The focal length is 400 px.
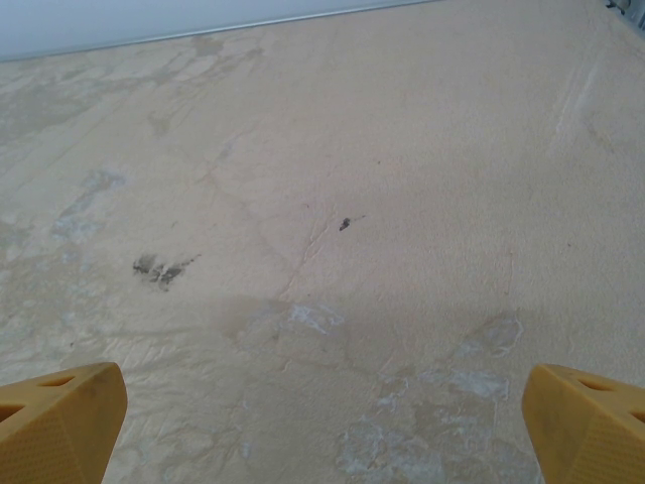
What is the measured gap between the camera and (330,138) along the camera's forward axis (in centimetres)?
25.3

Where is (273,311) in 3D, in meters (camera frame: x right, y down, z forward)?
(-0.021, 0.033, 0.181)

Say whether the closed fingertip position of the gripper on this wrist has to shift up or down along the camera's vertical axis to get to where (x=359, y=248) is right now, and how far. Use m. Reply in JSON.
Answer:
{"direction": "up", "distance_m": 0.029}

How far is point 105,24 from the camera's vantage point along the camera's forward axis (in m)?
0.450

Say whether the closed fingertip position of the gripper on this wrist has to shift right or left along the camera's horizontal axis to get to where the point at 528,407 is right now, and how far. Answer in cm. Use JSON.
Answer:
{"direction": "right", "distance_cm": 4.8}

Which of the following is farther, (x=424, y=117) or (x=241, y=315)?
(x=424, y=117)

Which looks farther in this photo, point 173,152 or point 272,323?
point 173,152

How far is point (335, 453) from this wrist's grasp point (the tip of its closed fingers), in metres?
0.065

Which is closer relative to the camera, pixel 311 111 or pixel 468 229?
pixel 468 229

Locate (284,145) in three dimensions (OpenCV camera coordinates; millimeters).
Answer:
(-23, -60, 255)

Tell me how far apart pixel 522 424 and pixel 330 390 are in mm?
70

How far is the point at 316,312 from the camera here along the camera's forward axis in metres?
0.179

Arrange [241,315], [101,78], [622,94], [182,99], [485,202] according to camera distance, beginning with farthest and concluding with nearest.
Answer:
[101,78]
[182,99]
[622,94]
[485,202]
[241,315]

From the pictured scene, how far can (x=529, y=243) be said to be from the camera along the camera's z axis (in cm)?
18.7

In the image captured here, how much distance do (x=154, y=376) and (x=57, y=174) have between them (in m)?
0.176

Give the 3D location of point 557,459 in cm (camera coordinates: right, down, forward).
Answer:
(4.9, 4.6, 8.2)

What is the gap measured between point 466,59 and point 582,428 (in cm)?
27.9

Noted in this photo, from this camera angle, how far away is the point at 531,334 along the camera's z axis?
160 mm

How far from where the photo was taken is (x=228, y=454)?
0.481 ft

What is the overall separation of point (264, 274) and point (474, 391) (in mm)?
105

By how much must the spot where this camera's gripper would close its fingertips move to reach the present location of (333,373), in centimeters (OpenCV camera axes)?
(0.5, 2.0, 6.7)

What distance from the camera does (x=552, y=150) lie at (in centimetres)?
22.2

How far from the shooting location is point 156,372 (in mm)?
170

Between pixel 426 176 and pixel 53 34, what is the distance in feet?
1.595

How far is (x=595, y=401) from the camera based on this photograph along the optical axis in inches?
2.85

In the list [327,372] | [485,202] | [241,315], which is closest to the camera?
[327,372]

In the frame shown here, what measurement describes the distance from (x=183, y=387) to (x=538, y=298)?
155mm
